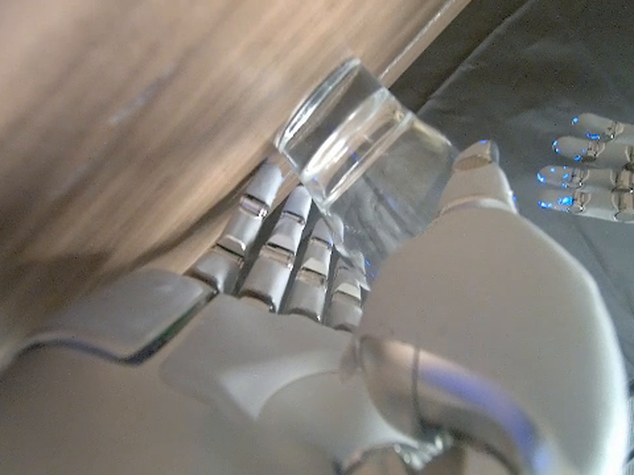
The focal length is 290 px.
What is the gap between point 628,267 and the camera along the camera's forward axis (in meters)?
0.547

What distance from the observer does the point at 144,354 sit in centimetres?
5.6

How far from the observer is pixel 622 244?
1.772 feet

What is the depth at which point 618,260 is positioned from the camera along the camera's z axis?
0.546 metres

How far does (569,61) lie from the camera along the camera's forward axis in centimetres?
50.6

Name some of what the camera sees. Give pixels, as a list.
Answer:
- glass [354, 137]

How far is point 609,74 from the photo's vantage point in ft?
1.655
